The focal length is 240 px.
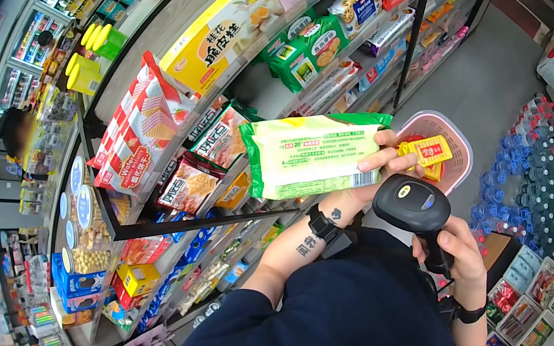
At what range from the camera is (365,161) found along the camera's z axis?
0.285m

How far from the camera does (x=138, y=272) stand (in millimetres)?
603

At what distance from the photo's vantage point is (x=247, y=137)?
0.312m

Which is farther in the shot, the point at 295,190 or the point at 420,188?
the point at 295,190

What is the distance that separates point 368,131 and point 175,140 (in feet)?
1.119

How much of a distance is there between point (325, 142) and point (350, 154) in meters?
0.037

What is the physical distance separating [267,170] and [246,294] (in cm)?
19.9

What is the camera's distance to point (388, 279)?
1.007 ft

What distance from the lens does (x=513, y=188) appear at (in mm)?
1096

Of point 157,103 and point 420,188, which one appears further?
point 157,103

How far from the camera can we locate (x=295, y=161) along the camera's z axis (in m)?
0.289

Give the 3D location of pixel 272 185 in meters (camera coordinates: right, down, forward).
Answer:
(-0.006, 0.015, 0.304)

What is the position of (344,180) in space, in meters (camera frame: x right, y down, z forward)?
(0.088, 0.009, 0.303)

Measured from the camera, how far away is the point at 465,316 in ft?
0.850

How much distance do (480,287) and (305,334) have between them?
277 millimetres

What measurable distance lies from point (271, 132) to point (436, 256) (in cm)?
28.0

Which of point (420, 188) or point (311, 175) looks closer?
point (420, 188)

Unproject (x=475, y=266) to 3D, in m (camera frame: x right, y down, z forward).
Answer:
(0.252, 0.121, 0.213)

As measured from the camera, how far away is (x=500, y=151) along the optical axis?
108.6 centimetres

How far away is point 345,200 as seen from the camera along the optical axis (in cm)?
39.3

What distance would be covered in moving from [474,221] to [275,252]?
4.724 ft
